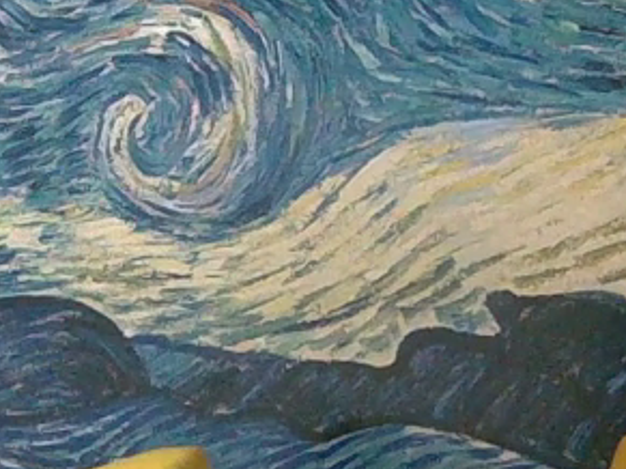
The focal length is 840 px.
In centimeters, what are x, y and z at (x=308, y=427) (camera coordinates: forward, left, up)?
(11.0, 0.0, -2.4)

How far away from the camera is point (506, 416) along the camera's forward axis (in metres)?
0.098

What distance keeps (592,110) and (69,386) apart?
3.25 inches

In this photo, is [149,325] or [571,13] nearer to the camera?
[571,13]

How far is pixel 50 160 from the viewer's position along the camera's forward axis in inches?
5.24

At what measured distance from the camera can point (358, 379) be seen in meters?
0.107

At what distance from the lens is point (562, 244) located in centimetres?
9.7

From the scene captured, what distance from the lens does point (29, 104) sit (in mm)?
136

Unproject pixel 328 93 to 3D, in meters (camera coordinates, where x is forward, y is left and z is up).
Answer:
(0.114, -0.002, 0.019)

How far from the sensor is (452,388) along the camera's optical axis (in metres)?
0.101

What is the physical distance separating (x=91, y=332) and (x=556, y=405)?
2.65 inches

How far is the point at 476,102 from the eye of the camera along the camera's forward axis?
10.4 centimetres

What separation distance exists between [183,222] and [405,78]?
0.124 feet

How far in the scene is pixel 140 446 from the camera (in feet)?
0.398

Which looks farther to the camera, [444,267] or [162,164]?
[162,164]

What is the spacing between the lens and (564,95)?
9.9 centimetres

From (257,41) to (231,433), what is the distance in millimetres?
54

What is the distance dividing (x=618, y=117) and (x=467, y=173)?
0.020m

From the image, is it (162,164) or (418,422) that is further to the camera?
(162,164)

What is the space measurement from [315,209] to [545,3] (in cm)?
4.0

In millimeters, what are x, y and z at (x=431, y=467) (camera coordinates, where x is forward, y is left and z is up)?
(102, -14, -28)
